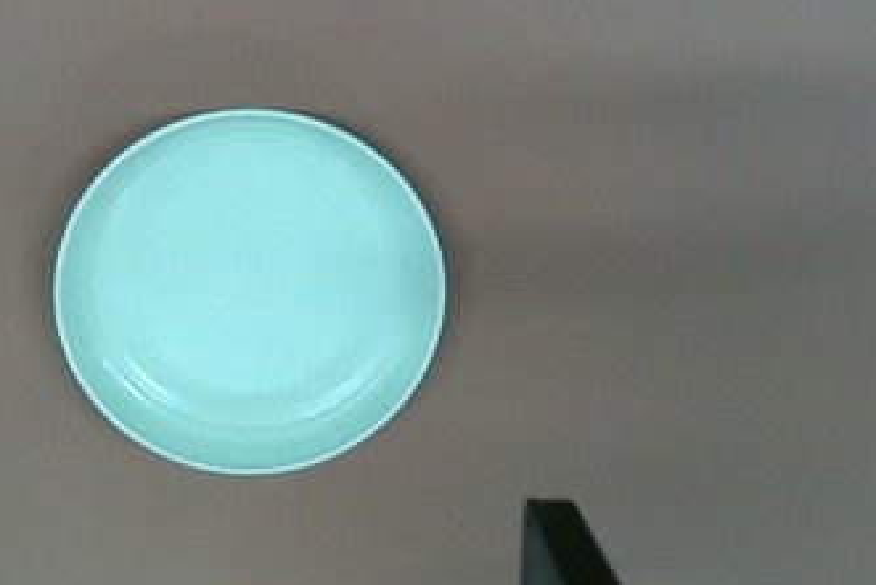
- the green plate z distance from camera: 54.3 cm
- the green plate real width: 19.9 cm
